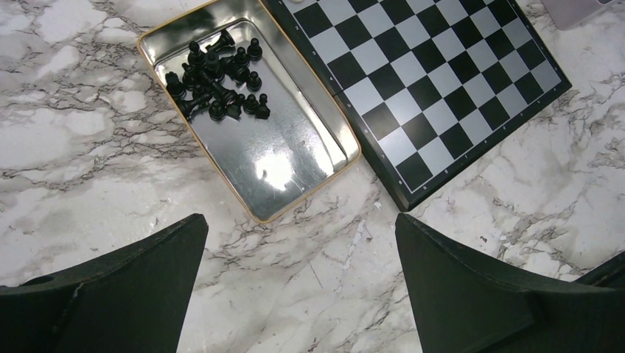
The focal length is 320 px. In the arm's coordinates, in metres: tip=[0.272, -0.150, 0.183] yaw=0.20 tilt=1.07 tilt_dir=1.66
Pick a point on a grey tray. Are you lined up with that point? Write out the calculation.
Grey tray: at (276, 156)
Spot straight below the gripper: (272, 231)
Gap right in the picture ≈ 0.002 m
Gap up in the picture ≈ 0.074 m
Picture right, in the arm's axes = (cos(yaw), sin(yaw)) = (cos(0.20), sin(0.20)) = (0.980, 0.199)
Picture up, in the arm's axes = (-sin(yaw), cos(yaw)) = (-0.199, 0.980)
Move = gap right * picture right + gap up * picture up = 0.002 * (0.980, 0.199) + 0.074 * (-0.199, 0.980) = (-0.013, 0.073) m
Goal = tip + move = (0.272, -0.150) + (-0.013, 0.073) = (0.259, -0.077) m
Distance to move = sqrt((-0.013)^2 + 0.073^2) = 0.074 m
Lined up (within 0.02 m)? 0.074 >= 0.02, so no
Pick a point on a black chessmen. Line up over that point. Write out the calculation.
Black chessmen: at (254, 51)
Spot straight below the gripper: (272, 231)
Gap right in the picture ≈ -0.024 m
Gap up in the picture ≈ 0.179 m
Picture right, in the arm's axes = (cos(yaw), sin(yaw)) = (cos(0.20), sin(0.20)) = (0.980, 0.199)
Picture up, in the arm's axes = (-sin(yaw), cos(yaw)) = (-0.199, 0.980)
Move = gap right * picture right + gap up * picture up = -0.024 * (0.980, 0.199) + 0.179 * (-0.199, 0.980) = (-0.059, 0.171) m
Goal = tip + move = (0.272, -0.150) + (-0.059, 0.171) = (0.213, 0.021) m
Distance to move = sqrt((-0.059)^2 + 0.171^2) = 0.181 m
Lined up before moving (within 0.02 m)? 0.181 >= 0.02, so no
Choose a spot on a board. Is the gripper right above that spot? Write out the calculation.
Board: at (439, 73)
Spot straight below the gripper: (272, 231)
Gap right in the picture ≈ 0.180 m
Gap up in the picture ≈ 0.176 m
Picture right, in the arm's axes = (cos(yaw), sin(yaw)) = (cos(0.20), sin(0.20)) = (0.980, 0.199)
Picture up, in the arm's axes = (-sin(yaw), cos(yaw)) = (-0.199, 0.980)
Move = gap right * picture right + gap up * picture up = 0.180 * (0.980, 0.199) + 0.176 * (-0.199, 0.980) = (0.141, 0.208) m
Goal = tip + move = (0.272, -0.150) + (0.141, 0.208) = (0.413, 0.058) m
Distance to move = sqrt(0.141^2 + 0.208^2) = 0.251 m
Lined up (within 0.02 m)? 0.251 >= 0.02, so no
